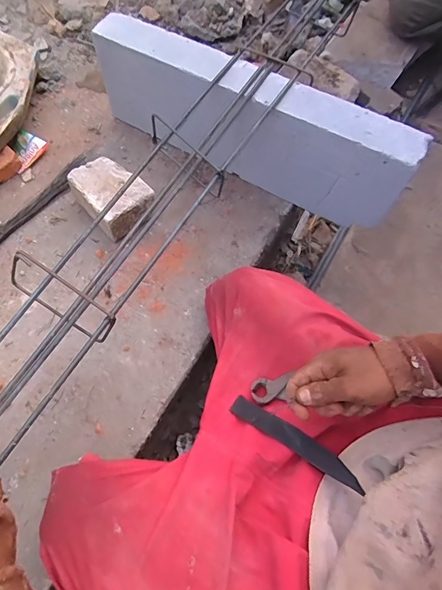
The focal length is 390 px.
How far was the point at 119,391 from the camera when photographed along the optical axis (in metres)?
0.62

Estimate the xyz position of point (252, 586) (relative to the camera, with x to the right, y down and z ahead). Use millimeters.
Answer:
(29, 285, 409)

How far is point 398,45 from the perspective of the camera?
106.3 cm

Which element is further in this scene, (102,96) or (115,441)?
(102,96)

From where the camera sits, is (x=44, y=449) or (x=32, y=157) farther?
(x=32, y=157)

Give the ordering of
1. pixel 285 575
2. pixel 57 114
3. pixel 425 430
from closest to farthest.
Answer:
pixel 285 575, pixel 425 430, pixel 57 114

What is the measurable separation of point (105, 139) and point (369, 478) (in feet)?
2.56

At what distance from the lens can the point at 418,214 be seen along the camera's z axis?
37.68 inches

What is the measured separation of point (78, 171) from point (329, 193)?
17.95 inches

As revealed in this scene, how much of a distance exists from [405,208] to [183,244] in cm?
56.7

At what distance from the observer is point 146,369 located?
0.64 meters

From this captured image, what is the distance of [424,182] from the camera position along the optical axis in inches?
38.90

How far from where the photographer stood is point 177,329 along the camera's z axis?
671 millimetres

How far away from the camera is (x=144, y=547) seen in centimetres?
42.9

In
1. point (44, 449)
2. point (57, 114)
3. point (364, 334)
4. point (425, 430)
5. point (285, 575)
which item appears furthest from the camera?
point (57, 114)

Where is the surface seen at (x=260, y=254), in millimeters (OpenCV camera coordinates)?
(72, -77, 739)

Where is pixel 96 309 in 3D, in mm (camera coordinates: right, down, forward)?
(-219, 24, 677)

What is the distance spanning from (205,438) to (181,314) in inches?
9.35

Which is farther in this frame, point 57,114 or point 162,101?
point 57,114

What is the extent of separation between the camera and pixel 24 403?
0.61m

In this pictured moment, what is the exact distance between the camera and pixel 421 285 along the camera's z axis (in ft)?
2.86

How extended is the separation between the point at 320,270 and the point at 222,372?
0.46m

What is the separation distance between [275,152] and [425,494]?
0.53 meters
